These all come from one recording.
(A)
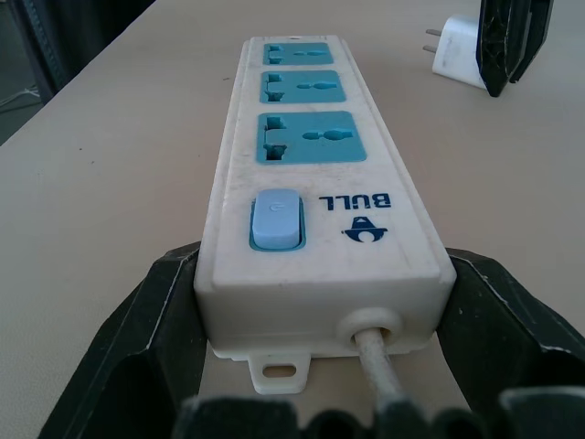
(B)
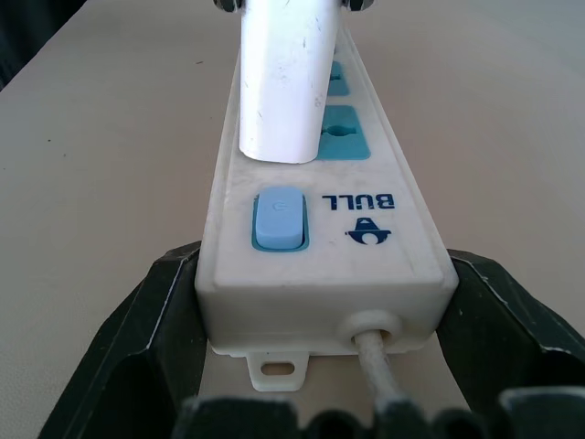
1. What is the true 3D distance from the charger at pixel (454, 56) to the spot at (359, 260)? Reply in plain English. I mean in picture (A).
As the crow flies, the charger at pixel (454, 56) to the spot at (359, 260) is 228 mm.
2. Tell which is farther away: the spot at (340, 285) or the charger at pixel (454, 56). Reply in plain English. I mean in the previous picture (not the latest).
Of the spot at (340, 285) and the charger at pixel (454, 56), the more distant from the viewpoint is the charger at pixel (454, 56).
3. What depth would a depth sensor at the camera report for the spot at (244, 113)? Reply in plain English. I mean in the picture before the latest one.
Along the camera's viewing axis, the spot at (244, 113) is 126 mm out.
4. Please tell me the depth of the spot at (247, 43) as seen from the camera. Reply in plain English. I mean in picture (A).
Seen from the camera, the spot at (247, 43) lies at a depth of 189 mm.
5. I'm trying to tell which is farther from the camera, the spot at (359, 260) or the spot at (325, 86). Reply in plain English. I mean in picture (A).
Looking at the spot at (359, 260) and the spot at (325, 86), the one further back is the spot at (325, 86).
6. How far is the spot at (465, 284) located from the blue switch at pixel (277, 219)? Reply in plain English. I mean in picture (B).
The distance separating the spot at (465, 284) and the blue switch at pixel (277, 219) is roughly 41 mm.
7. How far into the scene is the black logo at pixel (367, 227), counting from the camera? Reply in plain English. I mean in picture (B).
The estimated depth of the black logo at pixel (367, 227) from the camera is 83 mm.
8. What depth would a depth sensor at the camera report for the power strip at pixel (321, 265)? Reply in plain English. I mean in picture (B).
Measured from the camera, the power strip at pixel (321, 265) is 76 mm away.
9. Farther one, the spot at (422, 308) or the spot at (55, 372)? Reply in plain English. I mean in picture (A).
Ranking the spot at (422, 308) and the spot at (55, 372) by depth, the farther comes out as the spot at (55, 372).
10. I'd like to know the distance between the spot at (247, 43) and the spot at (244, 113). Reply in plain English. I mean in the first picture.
The vector from the spot at (247, 43) to the spot at (244, 113) has a length of 84 mm.
